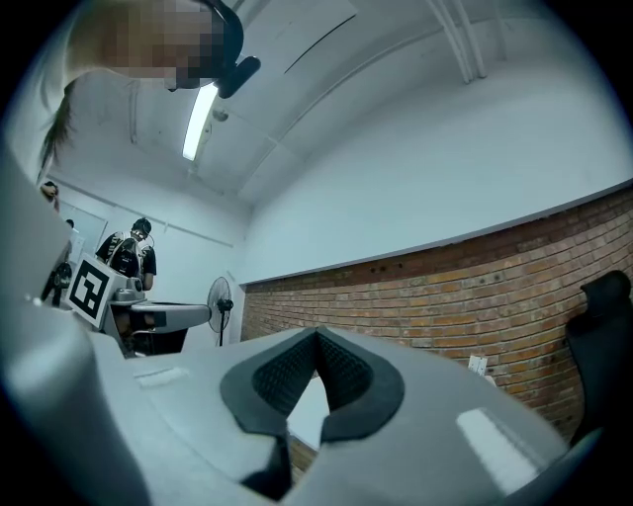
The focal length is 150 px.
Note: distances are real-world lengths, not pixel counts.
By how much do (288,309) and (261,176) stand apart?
2.236 metres

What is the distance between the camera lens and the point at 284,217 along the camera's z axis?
1.921m

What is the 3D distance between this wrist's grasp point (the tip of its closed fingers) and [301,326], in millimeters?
1432

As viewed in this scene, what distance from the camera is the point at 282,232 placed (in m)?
1.847

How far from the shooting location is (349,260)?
3.408 feet

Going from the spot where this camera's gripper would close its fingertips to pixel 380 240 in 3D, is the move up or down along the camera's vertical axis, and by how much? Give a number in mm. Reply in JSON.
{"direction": "up", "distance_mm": 124}

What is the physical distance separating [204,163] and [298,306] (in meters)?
2.866

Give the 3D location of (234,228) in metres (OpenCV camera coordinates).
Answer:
(-1.669, -0.469, 2.824)

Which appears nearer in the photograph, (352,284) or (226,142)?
(352,284)

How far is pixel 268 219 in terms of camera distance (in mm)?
2302

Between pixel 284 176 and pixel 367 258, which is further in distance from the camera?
pixel 284 176

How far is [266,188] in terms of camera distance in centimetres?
266.7

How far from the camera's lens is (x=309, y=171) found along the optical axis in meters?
1.839

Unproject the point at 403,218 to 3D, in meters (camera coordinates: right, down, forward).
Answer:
(0.537, -0.203, 0.841)

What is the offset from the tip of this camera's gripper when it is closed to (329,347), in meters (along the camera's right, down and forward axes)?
(0.016, 0.015, -0.012)

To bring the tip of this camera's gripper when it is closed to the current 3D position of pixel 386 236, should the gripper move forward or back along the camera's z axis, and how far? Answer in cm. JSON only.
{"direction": "forward", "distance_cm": 78.4}

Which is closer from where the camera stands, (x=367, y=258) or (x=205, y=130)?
(x=367, y=258)

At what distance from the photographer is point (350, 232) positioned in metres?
1.103

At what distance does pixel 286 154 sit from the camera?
1.999m

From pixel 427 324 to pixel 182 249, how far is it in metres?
3.260

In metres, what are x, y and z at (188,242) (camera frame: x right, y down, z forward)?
(-2.236, -0.158, 2.143)

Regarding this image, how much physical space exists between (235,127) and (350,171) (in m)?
1.760

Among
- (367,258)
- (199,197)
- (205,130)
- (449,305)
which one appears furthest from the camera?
(199,197)

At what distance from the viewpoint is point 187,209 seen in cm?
219.9

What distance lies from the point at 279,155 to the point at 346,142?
1.084 meters

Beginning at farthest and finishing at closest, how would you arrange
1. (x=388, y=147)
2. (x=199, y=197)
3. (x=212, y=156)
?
(x=199, y=197) > (x=212, y=156) > (x=388, y=147)

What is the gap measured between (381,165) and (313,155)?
1.220 metres
